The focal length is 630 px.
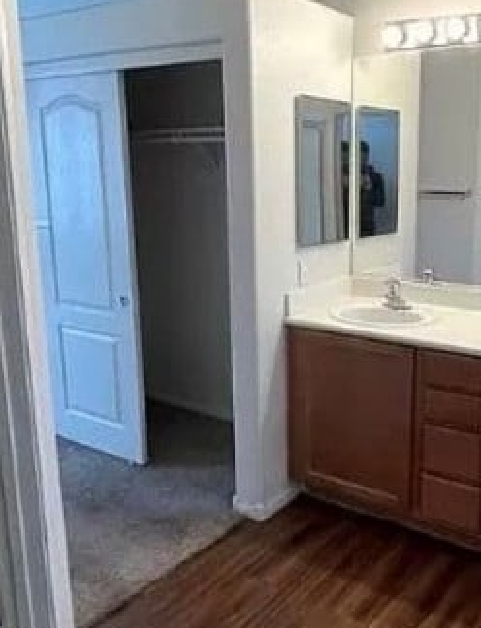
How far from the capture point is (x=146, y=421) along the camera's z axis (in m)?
3.77

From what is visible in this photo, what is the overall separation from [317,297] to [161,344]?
1.62 meters

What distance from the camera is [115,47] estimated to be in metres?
2.84

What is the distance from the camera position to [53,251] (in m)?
3.48

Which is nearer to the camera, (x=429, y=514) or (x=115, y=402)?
(x=429, y=514)

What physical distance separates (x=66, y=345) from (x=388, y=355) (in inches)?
73.1

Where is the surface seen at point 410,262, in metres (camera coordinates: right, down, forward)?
(0.85, -0.26, 3.01)

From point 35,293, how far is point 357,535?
5.65 ft

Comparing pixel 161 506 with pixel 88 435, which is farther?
pixel 88 435

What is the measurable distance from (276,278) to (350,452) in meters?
0.83

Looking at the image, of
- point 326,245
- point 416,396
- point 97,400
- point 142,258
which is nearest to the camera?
point 416,396

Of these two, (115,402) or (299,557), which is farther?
(115,402)

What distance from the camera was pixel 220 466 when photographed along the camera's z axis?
11.2 ft

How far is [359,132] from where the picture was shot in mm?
2986

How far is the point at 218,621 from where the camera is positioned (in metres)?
2.31

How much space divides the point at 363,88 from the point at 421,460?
5.78 feet

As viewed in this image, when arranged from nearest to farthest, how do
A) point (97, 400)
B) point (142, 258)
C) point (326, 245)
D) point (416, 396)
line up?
point (416, 396) < point (326, 245) < point (97, 400) < point (142, 258)

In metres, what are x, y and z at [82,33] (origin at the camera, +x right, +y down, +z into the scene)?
(-0.72, -1.32, 2.96)

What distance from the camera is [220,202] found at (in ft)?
12.3

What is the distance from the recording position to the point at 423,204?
9.50 feet

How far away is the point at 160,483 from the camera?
3.26 m

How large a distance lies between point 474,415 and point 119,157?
198cm

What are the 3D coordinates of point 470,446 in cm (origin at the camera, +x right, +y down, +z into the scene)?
(91, 51, 240)
